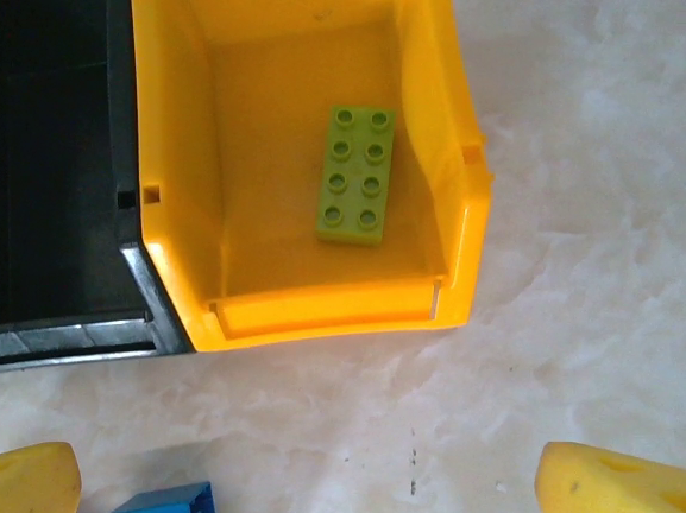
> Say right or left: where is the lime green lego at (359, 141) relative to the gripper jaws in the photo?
Right
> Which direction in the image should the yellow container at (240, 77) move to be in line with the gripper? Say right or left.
Right
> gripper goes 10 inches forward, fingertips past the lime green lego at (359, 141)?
Yes
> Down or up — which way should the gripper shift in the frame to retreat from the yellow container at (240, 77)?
Down
